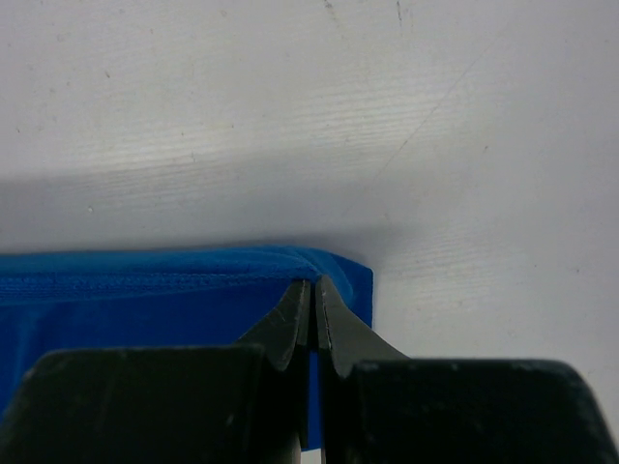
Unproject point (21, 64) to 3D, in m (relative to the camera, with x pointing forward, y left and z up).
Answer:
(0.259, 0.204, 0.120)

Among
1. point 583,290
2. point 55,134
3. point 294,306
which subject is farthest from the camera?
point 55,134

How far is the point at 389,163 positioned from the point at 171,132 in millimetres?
146

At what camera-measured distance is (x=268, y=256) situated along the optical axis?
0.853ft

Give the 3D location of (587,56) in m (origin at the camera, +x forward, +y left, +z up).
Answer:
(0.216, -0.156, 0.105)

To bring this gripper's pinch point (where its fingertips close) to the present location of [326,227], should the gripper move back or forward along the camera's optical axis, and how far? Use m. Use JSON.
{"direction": "forward", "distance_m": 0.104}

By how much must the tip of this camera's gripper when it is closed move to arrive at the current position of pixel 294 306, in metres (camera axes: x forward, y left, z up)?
(-0.042, 0.005, -0.001)

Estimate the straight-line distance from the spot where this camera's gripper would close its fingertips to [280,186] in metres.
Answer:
0.117

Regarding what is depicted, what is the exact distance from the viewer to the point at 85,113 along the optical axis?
26.0 cm

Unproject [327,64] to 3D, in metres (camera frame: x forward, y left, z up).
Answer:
(0.235, -0.006, 0.108)

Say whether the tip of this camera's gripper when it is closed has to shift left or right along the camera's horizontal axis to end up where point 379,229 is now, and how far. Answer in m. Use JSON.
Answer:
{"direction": "right", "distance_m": 0.042}

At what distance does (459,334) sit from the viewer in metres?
0.255

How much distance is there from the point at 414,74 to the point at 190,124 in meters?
0.147

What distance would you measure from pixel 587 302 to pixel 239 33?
28.0 centimetres

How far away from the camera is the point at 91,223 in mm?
274

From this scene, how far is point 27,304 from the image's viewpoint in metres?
0.305

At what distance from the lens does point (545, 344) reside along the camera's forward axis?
24.9 cm

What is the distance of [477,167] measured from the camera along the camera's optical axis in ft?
0.770

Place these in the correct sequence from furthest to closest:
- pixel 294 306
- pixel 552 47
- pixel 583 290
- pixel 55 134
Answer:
pixel 55 134, pixel 583 290, pixel 552 47, pixel 294 306

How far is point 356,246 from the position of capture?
0.253 m

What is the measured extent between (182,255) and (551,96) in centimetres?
25.8

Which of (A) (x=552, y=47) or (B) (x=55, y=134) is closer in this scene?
(A) (x=552, y=47)

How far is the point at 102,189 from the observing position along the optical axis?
269 mm

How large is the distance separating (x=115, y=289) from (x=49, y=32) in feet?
0.602

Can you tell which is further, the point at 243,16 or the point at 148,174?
the point at 148,174

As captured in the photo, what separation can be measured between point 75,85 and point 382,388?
0.306m
